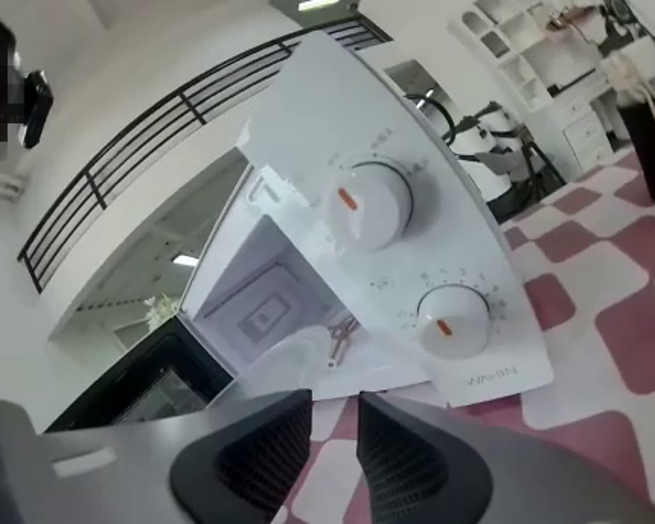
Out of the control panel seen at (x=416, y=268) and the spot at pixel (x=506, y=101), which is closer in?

control panel seen at (x=416, y=268)

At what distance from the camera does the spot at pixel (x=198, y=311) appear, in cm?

33.0

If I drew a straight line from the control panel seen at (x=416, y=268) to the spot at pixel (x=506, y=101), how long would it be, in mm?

3032

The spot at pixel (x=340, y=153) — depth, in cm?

10.6

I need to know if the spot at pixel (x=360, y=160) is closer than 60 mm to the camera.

No

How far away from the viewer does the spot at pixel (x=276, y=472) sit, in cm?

7.2

